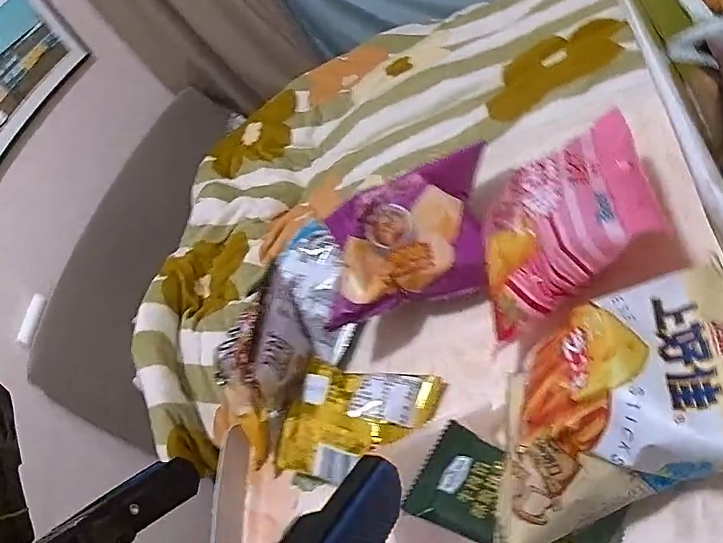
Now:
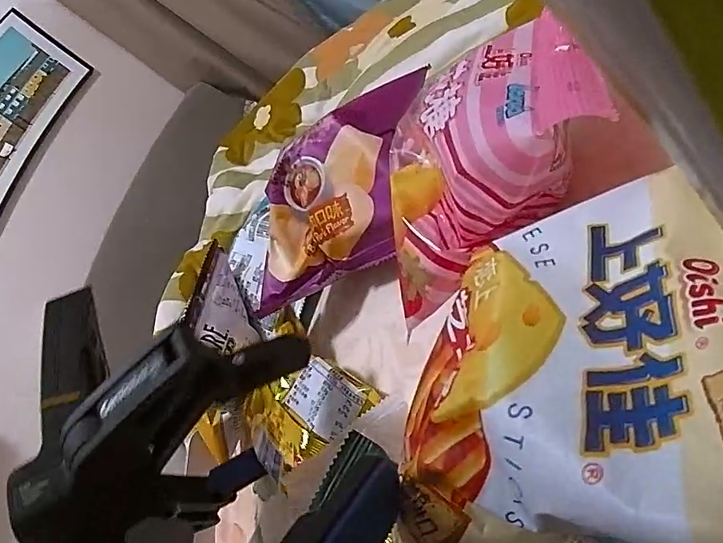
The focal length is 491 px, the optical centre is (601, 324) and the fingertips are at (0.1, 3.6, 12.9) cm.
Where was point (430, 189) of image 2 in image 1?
[521, 252]
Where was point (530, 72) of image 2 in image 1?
[605, 183]
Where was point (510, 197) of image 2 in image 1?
[594, 270]
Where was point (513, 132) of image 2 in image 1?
[609, 230]
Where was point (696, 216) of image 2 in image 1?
[714, 298]
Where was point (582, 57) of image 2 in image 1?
[638, 176]
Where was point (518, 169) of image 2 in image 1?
[606, 253]
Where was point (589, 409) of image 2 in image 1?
[671, 391]
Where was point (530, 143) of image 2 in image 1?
[619, 239]
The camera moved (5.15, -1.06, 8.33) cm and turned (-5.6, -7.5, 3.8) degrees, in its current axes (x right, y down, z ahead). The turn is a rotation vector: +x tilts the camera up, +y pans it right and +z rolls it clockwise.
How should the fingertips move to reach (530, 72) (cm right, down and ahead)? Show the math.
Match in image 1: (605, 183)
Lens distortion: large, but it has little effect on this depth
Corrected for the turn = (605, 183) rotated by (5.6, 7.5, -3.8) degrees = (660, 126)
Shift in x = 660 − 530 = 130 px
Pixels from centre = 660 − 601 = 59 px
Depth = (focal length × move right − pixels from centre × move ahead) / shift = (491 × 5.15 − 59 × 8.33) / 130 = (2528.65 − 491.47) / 130 = 2037.18 / 130 = 15.7 cm
Right of the camera ≈ -2.5 cm
Down from the camera ≈ -9.0 cm
From the fingertips = (right, down, depth) − fingertips = (-2.5, -9.0, 15.7) − (0.1, 3.6, 12.9) = (-2.6, -12.6, 2.8) cm
Would the fingertips close on that exact spot? no
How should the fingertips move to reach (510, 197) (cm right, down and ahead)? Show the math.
Match in image 1: (594, 270)
Lens distortion: small
Corrected for the turn = (594, 270) rotated by (5.6, 7.5, -3.8) degrees = (654, 219)
Shift in x = 654 − 510 = 144 px
Pixels from centre = 654 − 601 = 53 px
Depth = (focal length × move right − pixels from centre × move ahead) / shift = (491 × 5.15 − 53 × 8.33) / 144 = (2528.65 − 441.49) / 144 = 2087.16 / 144 = 14.5 cm
Right of the camera ≈ -2.8 cm
Down from the camera ≈ -3.9 cm
From the fingertips = (right, down, depth) − fingertips = (-2.8, -3.9, 14.5) − (0.1, 3.6, 12.9) = (-2.9, -7.5, 1.6) cm
Would the fingertips close on that exact spot? no
